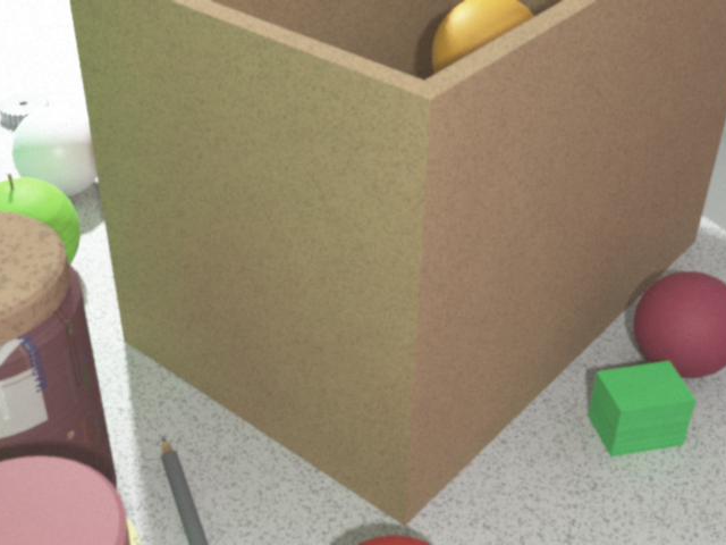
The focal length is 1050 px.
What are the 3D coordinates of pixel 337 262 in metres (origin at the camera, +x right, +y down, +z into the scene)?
(-0.010, -0.004, 0.427)

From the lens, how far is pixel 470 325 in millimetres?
452

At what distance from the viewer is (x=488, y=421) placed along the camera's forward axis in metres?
0.515

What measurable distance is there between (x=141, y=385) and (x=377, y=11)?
26.3 cm

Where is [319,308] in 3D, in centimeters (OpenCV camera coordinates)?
(-1.9, 1.5, 45.0)

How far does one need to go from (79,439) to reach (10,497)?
113mm

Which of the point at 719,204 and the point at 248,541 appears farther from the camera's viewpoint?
the point at 719,204

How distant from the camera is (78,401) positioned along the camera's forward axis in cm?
43.1

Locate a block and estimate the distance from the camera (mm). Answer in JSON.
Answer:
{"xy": [641, 408], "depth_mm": 506}

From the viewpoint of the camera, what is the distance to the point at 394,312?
418 mm

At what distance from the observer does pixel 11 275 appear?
0.401m

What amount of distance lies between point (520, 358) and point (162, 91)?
212 millimetres

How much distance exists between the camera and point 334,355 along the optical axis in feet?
1.506

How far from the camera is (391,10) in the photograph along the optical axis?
2.112 feet

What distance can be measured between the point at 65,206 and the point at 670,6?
0.347 m

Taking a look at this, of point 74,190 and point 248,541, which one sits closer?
point 248,541

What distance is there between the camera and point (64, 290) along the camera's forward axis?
41.0cm

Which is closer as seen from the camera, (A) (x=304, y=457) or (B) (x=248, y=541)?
(B) (x=248, y=541)

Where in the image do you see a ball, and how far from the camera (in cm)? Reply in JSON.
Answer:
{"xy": [56, 149], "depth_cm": 66.2}
